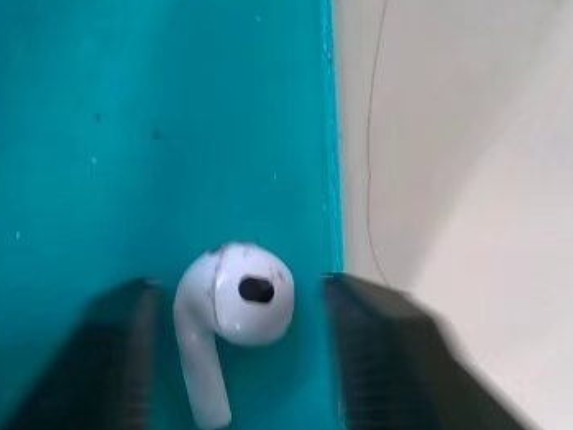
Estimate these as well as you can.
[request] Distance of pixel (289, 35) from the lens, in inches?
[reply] From the viewpoint of this photo, pixel (289, 35) is 4.8 in away.
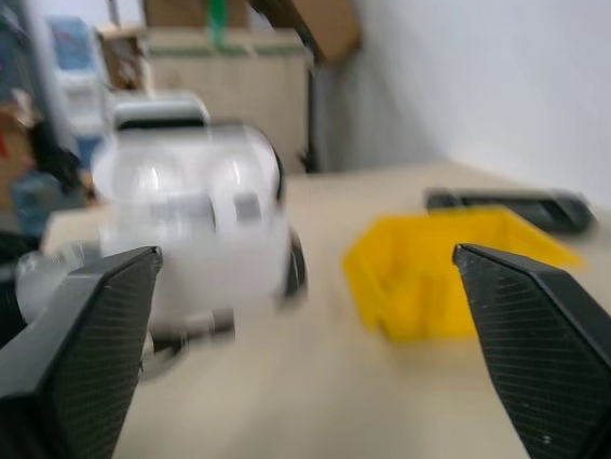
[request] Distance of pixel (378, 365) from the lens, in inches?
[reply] From the viewpoint of this photo, pixel (378, 365) is 13.2 in away.
